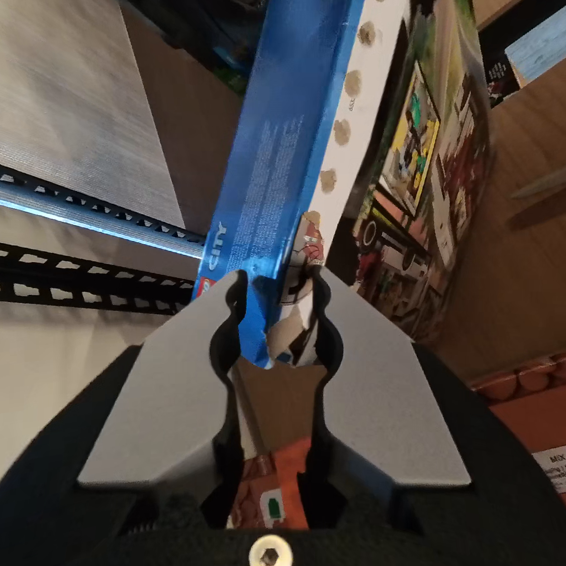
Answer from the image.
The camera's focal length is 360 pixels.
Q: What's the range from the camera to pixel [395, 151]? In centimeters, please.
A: 17.1 cm, roughly.
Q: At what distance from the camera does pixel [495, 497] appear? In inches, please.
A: Roughly 2.3 in from the viewpoint.
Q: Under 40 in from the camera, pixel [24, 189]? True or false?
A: true
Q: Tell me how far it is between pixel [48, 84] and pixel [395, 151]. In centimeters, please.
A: I get 52.6 cm.
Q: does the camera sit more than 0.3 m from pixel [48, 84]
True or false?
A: true
